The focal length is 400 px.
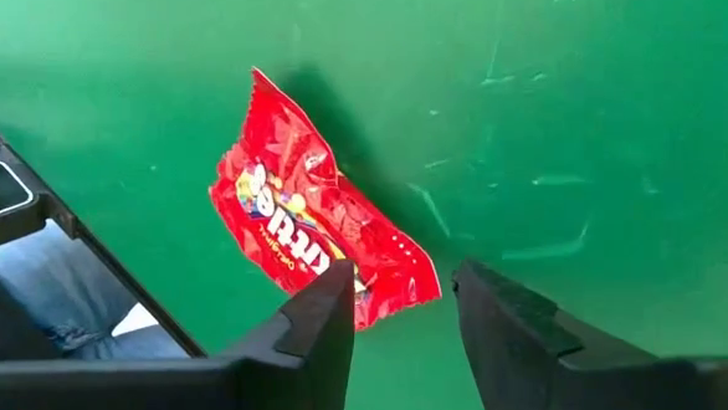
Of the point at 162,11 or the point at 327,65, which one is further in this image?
the point at 162,11

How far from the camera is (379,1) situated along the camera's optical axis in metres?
0.100

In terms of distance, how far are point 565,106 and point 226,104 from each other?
0.109m

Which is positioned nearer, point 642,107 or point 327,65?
point 642,107

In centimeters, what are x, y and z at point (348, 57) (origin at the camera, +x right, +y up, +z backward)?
(-0.4, 4.0, -11.1)

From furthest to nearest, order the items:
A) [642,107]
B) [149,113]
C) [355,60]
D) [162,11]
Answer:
[149,113], [162,11], [355,60], [642,107]

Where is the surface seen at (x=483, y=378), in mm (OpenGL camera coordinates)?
(25, -37, -84)

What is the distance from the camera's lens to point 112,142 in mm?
196

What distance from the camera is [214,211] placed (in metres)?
0.172

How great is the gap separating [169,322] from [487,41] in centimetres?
23.1

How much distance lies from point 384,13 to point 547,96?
4.4 centimetres

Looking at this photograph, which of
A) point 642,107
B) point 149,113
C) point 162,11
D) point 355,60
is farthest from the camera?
point 149,113

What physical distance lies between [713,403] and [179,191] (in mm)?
186

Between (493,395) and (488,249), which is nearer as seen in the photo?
(493,395)

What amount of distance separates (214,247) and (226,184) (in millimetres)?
56

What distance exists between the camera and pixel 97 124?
197 millimetres

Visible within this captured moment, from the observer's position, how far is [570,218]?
0.312 ft

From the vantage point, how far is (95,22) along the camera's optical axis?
166mm

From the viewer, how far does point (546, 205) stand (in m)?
0.097

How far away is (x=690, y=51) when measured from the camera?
0.237 ft

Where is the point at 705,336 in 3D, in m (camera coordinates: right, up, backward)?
(0.077, -0.030, -0.089)

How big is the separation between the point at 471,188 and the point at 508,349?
46mm

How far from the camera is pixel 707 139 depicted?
0.076 metres
